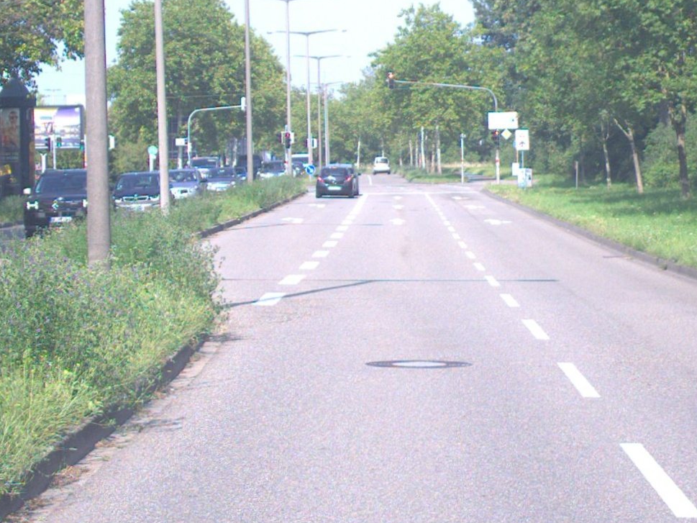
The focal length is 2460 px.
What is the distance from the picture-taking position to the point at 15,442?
36.4 ft

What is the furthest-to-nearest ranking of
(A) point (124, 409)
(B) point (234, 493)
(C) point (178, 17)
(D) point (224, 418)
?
(C) point (178, 17)
(D) point (224, 418)
(A) point (124, 409)
(B) point (234, 493)

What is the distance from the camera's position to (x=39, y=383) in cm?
1149

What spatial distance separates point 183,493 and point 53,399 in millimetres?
1222

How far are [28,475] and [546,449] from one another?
3.94 m

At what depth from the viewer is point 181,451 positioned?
13.7 meters

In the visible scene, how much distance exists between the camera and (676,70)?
60.3 meters

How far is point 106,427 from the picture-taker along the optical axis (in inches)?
533

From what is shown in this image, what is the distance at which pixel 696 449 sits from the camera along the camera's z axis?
1387cm

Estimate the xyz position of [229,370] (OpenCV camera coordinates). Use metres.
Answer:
(-0.92, 0.84, 19.18)

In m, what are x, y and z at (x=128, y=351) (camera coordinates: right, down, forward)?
(-1.36, 0.55, 15.38)

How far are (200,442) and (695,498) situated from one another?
11.4ft

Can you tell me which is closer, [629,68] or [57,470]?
[57,470]

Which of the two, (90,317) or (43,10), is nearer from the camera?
(90,317)

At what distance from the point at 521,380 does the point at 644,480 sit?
606 cm

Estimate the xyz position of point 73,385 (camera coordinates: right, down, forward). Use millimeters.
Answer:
(-1525, 680, 13734)

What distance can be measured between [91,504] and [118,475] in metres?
0.99

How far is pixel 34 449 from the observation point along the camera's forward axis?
36.4ft

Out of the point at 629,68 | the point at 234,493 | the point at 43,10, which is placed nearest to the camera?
the point at 234,493

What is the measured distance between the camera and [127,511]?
1123cm

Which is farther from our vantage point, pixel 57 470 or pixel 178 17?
pixel 178 17

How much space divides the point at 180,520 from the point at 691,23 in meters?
49.6

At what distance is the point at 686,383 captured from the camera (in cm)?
1820
